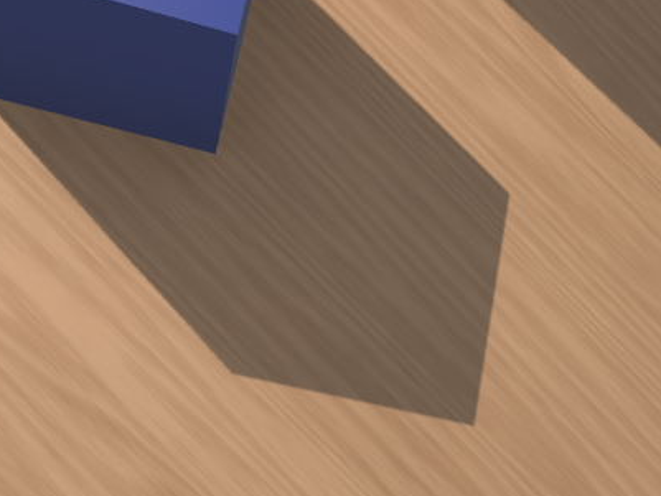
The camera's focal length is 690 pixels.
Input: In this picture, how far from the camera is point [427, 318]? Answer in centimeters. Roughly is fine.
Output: Approximately 14 cm
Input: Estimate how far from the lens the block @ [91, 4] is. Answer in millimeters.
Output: Approximately 94 mm
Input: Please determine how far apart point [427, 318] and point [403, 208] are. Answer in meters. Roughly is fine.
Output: Approximately 0.02 m
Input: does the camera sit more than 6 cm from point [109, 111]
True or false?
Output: True
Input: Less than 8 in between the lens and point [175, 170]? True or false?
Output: True
